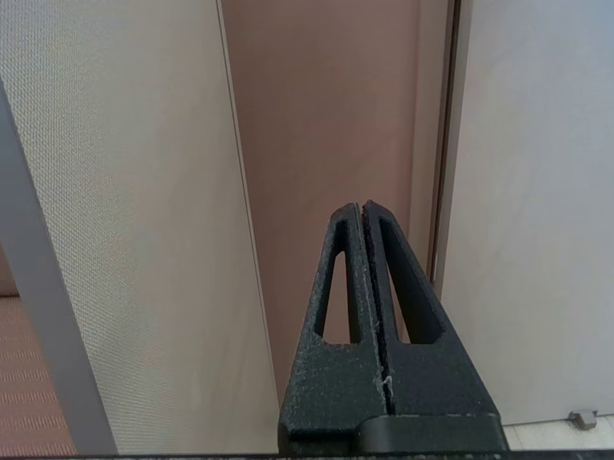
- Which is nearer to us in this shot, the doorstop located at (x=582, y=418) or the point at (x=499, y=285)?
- The point at (x=499, y=285).
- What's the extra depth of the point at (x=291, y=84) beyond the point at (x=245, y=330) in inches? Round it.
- 3 inches.
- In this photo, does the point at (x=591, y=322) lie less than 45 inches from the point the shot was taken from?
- Yes.
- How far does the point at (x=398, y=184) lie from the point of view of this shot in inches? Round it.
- 24 inches.
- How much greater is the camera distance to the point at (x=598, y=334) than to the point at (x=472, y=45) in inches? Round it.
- 8 inches.
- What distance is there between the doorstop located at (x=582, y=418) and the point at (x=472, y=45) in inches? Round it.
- 29 inches.
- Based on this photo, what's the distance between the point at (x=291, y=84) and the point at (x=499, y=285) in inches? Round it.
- 18 inches.
